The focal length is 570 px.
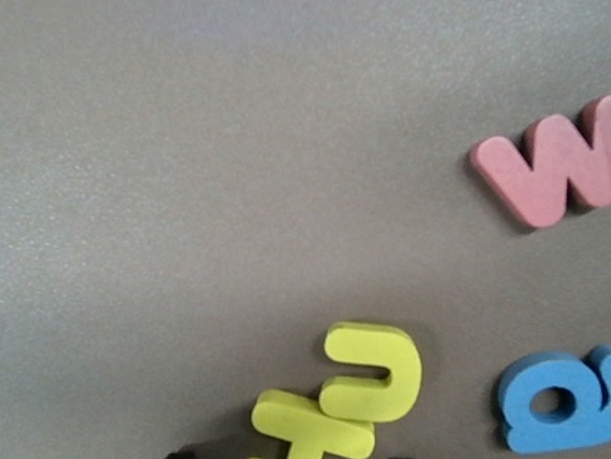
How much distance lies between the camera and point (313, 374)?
14.6cm

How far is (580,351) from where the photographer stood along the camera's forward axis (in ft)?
0.459

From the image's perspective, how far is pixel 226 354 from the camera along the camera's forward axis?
147mm

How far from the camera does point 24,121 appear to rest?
14.6 cm

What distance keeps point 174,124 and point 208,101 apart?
1.0cm

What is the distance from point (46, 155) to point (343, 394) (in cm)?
9.5

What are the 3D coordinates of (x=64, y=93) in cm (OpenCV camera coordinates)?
(-5.9, -3.3, 14.5)

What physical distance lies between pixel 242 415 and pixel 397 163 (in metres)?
0.076

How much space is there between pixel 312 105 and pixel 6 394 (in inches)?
4.39

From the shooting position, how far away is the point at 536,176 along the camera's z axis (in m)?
0.131

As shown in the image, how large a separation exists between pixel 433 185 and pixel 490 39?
3.6 centimetres

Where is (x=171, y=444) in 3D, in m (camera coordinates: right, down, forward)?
(-0.036, 0.058, 0.151)

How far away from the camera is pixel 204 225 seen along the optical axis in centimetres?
14.5

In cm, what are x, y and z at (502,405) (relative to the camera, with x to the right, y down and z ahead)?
(4.9, 4.4, 13.7)

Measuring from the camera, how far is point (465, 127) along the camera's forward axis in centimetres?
13.8

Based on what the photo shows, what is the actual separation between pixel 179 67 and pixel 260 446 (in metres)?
0.098

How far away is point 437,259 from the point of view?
14.1cm

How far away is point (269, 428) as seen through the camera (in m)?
0.141
